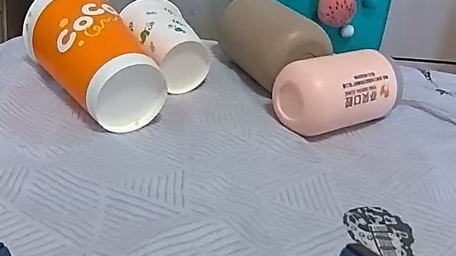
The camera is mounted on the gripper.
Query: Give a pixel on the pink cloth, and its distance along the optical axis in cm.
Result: Not in the image
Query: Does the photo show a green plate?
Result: No
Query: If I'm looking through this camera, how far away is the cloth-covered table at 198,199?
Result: 30.6 centimetres
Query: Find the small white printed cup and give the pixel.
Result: 171,43
